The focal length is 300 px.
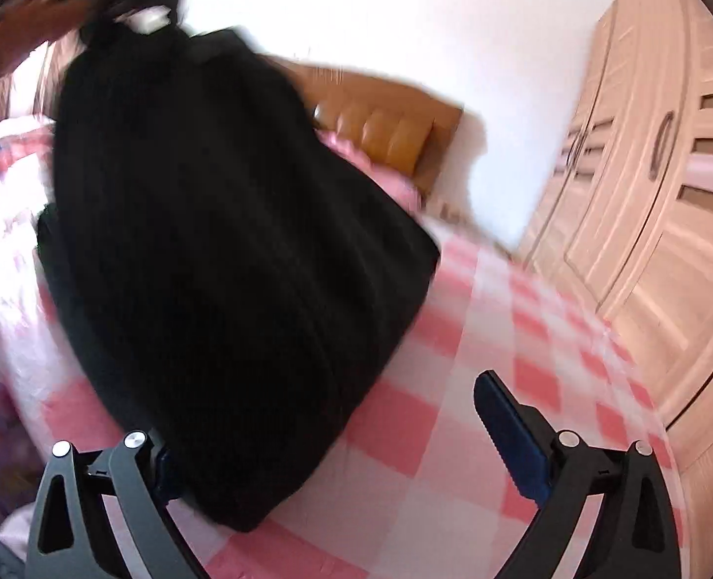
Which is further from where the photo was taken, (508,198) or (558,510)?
(508,198)

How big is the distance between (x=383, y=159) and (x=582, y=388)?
1.613 meters

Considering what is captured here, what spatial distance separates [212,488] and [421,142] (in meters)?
1.744

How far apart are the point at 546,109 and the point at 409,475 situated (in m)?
1.959

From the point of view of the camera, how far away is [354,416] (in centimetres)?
15.5

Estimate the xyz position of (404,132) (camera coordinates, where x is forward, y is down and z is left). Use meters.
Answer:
(1.539, -0.883, -0.275)

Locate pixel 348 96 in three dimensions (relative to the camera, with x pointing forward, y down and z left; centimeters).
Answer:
(159.9, -118.8, 4.6)

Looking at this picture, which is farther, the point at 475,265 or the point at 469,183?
the point at 469,183

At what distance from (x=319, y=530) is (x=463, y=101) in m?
1.951

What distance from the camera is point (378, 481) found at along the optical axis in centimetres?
12.5

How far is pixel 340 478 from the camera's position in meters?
0.121

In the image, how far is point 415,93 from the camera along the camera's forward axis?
4.876ft

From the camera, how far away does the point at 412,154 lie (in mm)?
1556

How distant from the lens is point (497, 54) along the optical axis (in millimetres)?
1258

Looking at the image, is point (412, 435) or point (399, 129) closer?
point (412, 435)

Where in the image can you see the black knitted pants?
(233, 242)

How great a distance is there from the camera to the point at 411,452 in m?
0.143

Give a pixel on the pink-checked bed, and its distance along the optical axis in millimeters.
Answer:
(450, 458), 145 millimeters

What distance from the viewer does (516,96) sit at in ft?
4.367
